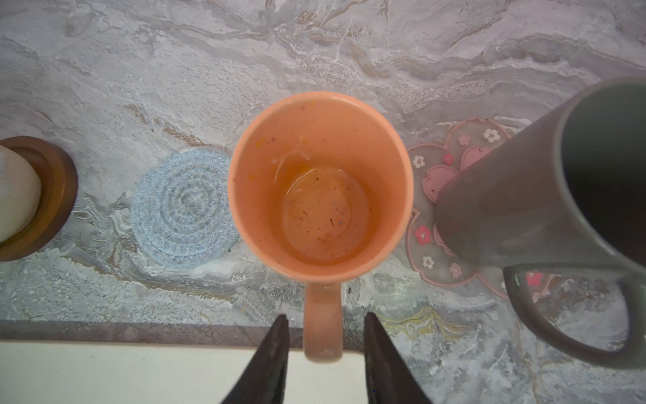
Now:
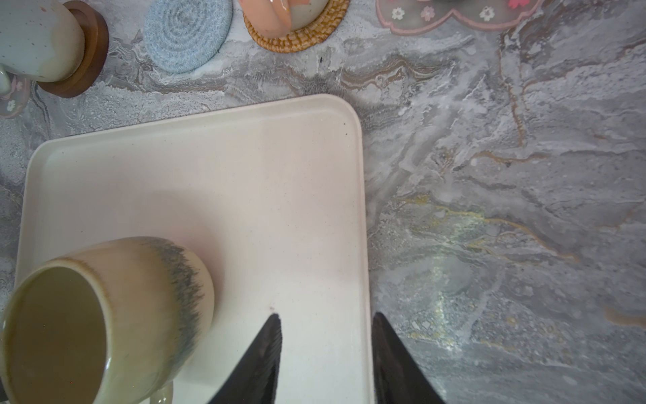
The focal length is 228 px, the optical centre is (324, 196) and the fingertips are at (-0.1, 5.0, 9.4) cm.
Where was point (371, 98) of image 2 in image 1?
[402, 349]
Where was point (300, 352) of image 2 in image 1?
out of view
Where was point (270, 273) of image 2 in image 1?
out of view
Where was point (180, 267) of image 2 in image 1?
out of view
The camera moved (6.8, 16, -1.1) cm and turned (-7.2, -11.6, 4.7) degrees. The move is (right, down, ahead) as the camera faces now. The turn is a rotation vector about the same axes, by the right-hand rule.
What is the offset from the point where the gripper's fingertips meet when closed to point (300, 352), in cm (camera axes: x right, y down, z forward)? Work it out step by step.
In image 1: out of view, so can't triangulate
Estimated depth ≈ 17.8 cm
Right of the camera ≈ -1.9 cm
Down from the camera ≈ 11.4 cm
From the fingertips = (right, down, depth) - fingertips = (-1.9, 11.4, 17.8) - (-0.1, 5.0, 9.4) = (-1.8, 6.4, 8.4) cm
Between the fingers? no
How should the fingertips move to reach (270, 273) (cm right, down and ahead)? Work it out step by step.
In image 1: out of view, so can't triangulate
Estimated depth ≈ 19.0 cm
Right of the camera ≈ -4.5 cm
Down from the camera ≈ 6.0 cm
From the fingertips = (right, down, depth) - fingertips = (-4.5, 6.0, 19.0) - (-0.1, 5.0, 9.4) = (-4.4, 1.0, 9.6) cm
Between the fingers? no
